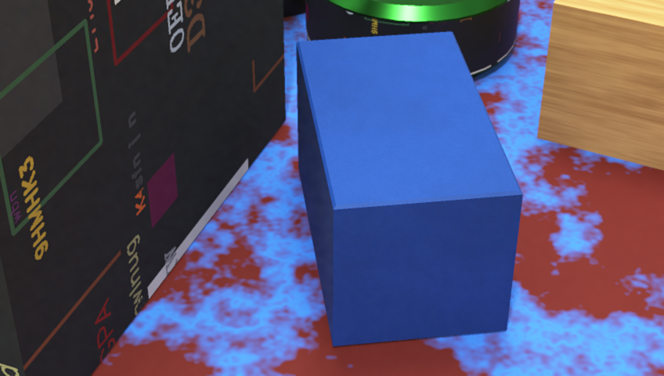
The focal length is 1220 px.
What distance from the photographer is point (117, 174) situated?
330 mm

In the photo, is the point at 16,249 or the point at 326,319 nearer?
the point at 16,249

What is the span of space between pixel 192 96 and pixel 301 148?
2.10 inches

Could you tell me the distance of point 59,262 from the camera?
31.1 cm

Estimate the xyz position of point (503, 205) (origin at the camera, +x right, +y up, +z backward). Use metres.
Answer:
(0.046, -0.005, -0.329)

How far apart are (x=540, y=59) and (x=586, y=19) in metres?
0.079

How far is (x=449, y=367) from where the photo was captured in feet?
1.136

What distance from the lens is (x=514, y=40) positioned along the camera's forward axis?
48.1 centimetres

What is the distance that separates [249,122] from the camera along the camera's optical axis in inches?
16.28

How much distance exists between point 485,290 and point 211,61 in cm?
10.8

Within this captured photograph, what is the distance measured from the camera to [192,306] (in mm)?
367

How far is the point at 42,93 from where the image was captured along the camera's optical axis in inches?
11.25

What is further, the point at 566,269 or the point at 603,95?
the point at 603,95

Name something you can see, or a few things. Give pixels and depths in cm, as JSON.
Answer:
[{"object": "box", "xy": [404, 189], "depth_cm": 32.8}]

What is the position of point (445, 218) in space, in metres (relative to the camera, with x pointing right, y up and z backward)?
(0.031, -0.008, -0.329)

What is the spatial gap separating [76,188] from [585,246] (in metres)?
0.167

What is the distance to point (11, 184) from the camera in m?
0.282

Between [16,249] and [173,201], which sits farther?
[173,201]
